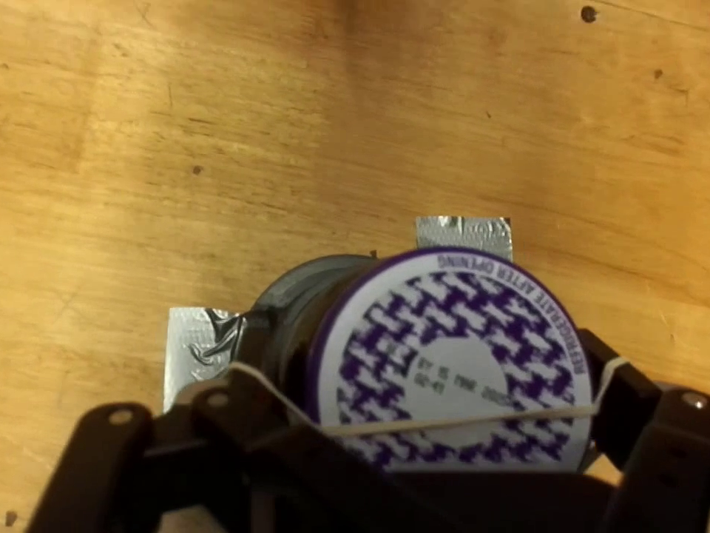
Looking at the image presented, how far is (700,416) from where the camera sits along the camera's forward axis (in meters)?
0.115

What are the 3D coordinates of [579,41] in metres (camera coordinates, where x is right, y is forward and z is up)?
(0.120, 0.303, 0.121)

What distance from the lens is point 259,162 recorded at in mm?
260

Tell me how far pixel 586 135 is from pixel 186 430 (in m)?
0.264

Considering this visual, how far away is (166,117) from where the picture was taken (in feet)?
0.832

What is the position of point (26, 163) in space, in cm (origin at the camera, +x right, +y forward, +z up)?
(-15.0, 23.8, 4.7)

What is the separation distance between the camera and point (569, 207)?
28.8 cm

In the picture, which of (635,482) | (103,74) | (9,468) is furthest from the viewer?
(103,74)

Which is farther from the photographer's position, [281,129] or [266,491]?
[281,129]

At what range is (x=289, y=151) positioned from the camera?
0.263 m

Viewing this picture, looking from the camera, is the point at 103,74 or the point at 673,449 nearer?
the point at 673,449

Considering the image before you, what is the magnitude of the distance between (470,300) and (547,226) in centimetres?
17.7

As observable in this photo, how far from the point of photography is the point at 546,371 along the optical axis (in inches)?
4.94

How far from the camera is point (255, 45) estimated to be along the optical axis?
10.51 inches

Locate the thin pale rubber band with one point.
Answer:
(458, 425)

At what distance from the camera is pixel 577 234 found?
28.7cm

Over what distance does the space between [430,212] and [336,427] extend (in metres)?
0.175

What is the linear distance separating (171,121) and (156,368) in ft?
0.381
